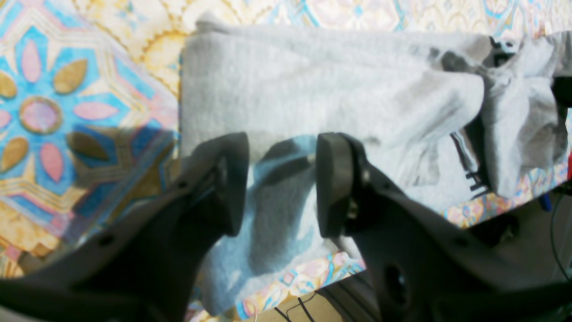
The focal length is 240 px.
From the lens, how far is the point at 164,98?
0.415 feet

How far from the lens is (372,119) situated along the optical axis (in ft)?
0.52

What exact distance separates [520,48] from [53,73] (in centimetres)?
36.3

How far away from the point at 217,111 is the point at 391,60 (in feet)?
0.42

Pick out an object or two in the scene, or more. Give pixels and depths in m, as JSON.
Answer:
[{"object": "shirt", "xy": [313, 80], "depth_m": 0.139}]

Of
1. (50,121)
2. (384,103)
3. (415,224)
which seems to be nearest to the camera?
(415,224)

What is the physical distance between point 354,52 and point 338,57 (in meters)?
0.01

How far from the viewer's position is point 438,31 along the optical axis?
0.20 meters

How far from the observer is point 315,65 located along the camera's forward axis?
14.2 centimetres

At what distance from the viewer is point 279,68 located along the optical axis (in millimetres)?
132

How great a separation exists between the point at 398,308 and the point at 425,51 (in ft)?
0.61

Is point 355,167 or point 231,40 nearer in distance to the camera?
point 355,167

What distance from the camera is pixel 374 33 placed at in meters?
0.17

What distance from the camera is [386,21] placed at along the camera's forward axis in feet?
0.59

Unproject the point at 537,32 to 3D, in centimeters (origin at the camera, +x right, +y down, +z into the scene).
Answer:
(29.2, -15.5, 28.1)

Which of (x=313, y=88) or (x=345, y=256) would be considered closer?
(x=313, y=88)

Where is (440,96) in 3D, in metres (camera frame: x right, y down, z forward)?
(0.111, -0.050, 0.180)

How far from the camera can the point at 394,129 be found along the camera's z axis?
16.2 centimetres
